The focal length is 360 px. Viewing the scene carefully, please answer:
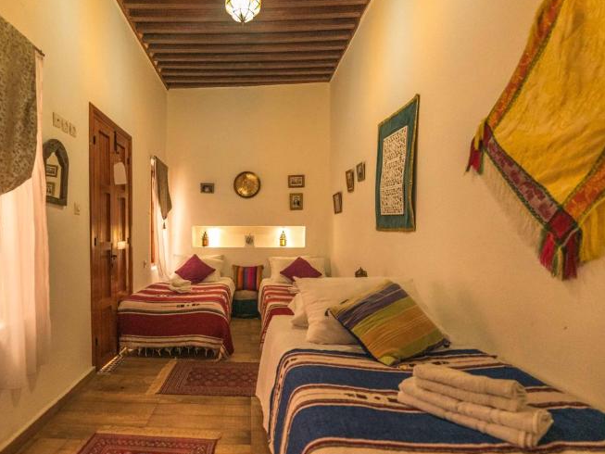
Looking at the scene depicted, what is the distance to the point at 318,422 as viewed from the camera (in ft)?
3.72

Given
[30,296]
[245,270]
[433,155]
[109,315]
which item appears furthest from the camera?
[245,270]

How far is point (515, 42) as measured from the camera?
1.90m

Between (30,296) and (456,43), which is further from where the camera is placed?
(456,43)

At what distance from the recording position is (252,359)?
3387mm

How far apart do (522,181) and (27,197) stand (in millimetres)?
2448

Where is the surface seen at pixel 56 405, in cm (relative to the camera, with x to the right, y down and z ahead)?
(-163, 118, 208)

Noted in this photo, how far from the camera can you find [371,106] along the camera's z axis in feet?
12.7

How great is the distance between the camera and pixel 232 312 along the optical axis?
5.17m

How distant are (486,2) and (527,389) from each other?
1.82m

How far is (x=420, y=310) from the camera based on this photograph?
196 cm

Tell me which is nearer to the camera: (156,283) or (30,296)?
(30,296)

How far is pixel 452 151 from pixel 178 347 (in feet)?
9.38

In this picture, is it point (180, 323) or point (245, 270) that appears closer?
point (180, 323)

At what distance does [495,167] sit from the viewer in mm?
1965

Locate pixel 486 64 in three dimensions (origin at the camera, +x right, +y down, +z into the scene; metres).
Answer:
(0.87, -0.79, 2.08)

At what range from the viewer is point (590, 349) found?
1496 millimetres

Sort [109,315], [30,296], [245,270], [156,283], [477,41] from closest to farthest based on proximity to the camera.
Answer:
[30,296]
[477,41]
[109,315]
[156,283]
[245,270]

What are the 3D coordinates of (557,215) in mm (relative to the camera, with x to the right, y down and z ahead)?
(944, -34, 1620)

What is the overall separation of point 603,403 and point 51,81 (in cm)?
325

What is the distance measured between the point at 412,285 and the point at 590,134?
3.83ft

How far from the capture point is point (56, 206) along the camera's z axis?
2.29 metres

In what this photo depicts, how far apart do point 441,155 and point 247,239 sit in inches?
152
